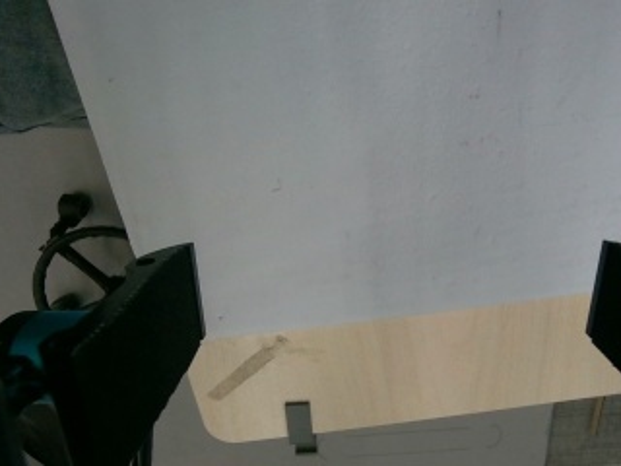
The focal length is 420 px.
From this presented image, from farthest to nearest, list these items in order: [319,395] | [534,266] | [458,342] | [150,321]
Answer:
[319,395], [458,342], [534,266], [150,321]

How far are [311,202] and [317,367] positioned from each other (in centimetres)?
14.3

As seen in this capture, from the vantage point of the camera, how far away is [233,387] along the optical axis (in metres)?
0.343

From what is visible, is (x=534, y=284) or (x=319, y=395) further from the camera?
(x=319, y=395)

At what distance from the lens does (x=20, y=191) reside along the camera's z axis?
940mm

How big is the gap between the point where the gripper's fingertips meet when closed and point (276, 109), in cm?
16.2

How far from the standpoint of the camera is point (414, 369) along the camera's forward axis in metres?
0.331

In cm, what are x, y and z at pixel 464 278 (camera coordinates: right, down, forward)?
(10.5, 3.1, 27.9)

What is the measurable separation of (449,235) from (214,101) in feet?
0.545

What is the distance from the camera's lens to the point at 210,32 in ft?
0.766

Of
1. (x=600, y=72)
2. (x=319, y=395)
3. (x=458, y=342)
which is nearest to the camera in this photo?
(x=600, y=72)

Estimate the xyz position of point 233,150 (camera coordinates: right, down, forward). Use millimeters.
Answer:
(-45, -49, 256)

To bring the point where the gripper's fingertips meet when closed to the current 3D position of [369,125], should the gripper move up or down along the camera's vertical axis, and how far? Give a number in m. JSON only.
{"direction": "up", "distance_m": 0.072}

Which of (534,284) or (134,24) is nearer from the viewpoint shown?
(134,24)

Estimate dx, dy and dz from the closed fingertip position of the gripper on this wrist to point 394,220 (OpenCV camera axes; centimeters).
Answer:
(3.5, -1.7, 15.6)

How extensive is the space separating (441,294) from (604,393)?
189 mm

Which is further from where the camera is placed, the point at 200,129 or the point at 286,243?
the point at 286,243

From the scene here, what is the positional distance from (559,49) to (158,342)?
0.255 m

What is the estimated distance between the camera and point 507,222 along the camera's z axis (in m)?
0.264

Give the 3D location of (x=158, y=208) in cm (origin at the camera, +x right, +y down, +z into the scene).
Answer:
(-9.5, -1.5, 27.2)

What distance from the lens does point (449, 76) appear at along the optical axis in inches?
9.22

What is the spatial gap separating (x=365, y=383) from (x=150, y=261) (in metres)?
0.284

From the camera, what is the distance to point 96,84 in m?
0.248

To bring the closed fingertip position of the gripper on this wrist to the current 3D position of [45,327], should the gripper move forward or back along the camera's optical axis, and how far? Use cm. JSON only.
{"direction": "back", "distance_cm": 4.2}

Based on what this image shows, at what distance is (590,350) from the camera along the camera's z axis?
319 mm

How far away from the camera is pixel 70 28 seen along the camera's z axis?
0.780 ft

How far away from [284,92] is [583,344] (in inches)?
11.72
